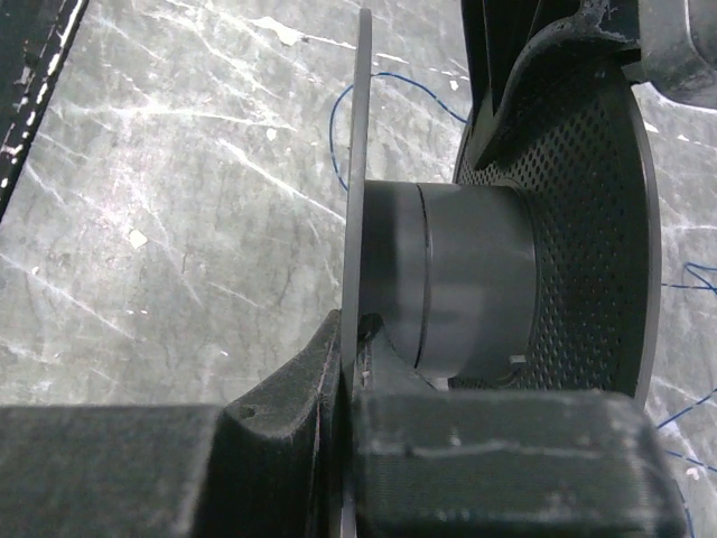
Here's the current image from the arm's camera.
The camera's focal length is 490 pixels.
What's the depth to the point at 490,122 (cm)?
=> That's 19 cm.
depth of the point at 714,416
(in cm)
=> Somewhere near 33 cm.
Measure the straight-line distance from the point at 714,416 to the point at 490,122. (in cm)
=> Close to 29 cm.
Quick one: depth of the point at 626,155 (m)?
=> 0.12 m.
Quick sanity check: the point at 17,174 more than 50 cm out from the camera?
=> no
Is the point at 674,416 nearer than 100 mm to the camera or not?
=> no
